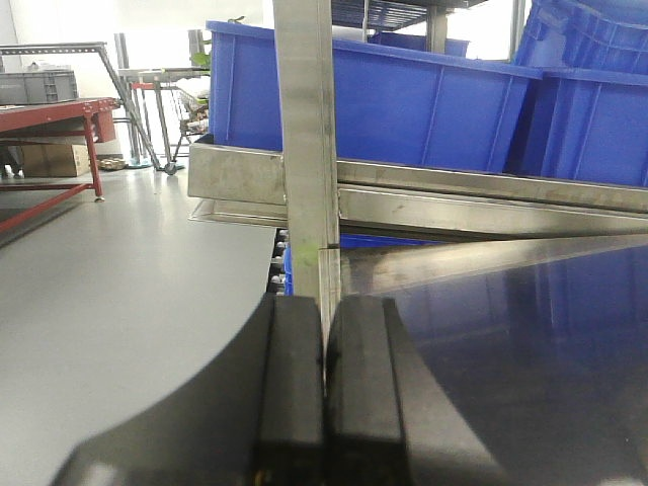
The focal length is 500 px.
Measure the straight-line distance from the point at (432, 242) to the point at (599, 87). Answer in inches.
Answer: Somewhere around 11.6 inches.
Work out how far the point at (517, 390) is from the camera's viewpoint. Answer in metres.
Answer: Approximately 0.334 metres.
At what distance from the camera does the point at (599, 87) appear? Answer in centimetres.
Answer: 64.8 centimetres or so.
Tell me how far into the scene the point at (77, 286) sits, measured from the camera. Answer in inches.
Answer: I'd estimate 85.0 inches.
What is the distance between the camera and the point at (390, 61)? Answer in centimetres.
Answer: I'd estimate 68.0 centimetres.
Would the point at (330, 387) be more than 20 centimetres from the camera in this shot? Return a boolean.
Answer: false
